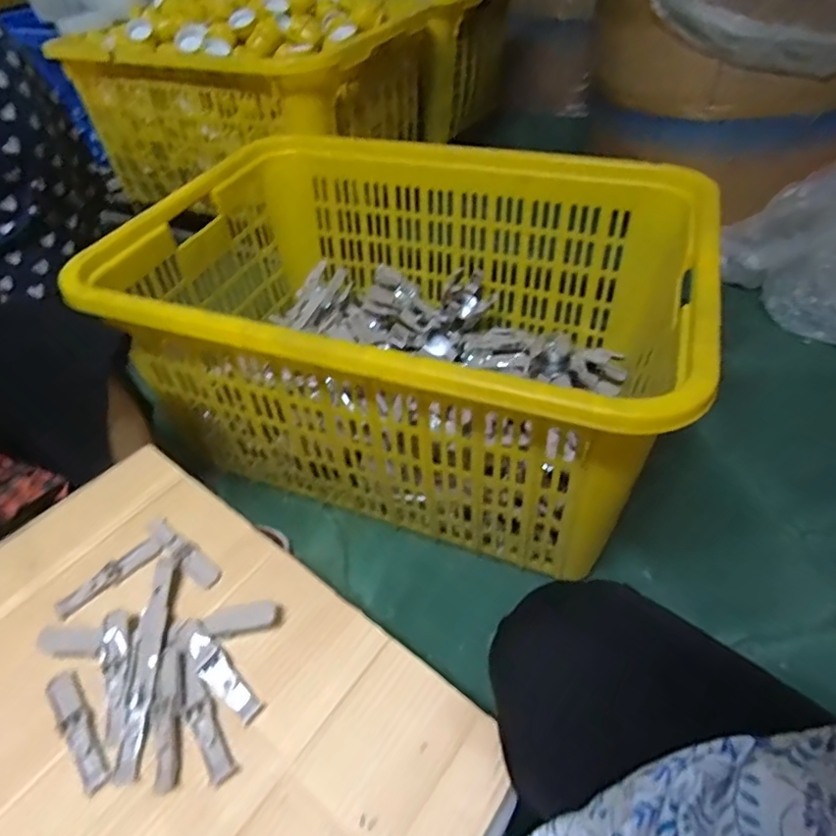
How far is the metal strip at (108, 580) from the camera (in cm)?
53.9
